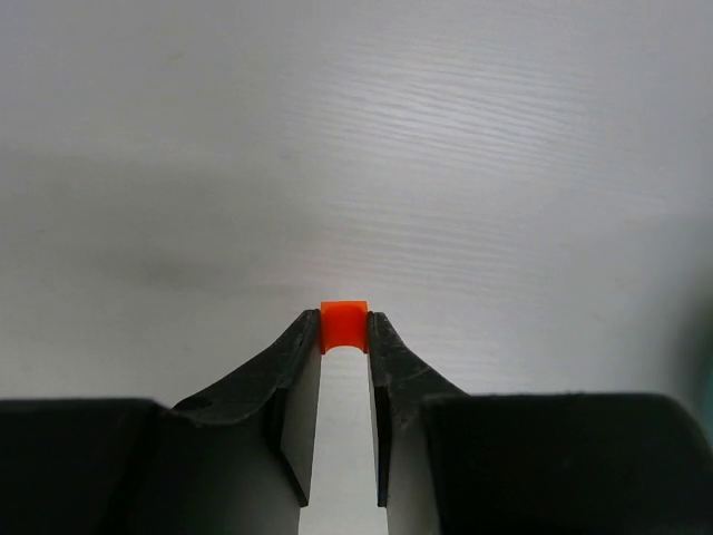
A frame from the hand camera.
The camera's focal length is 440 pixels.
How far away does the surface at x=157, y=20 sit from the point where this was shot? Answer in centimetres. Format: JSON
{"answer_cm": 16.5}
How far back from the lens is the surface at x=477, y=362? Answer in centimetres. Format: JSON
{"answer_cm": 22.0}
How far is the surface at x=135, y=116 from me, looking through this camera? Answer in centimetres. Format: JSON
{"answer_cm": 17.1}
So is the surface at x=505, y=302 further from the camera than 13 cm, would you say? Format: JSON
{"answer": true}
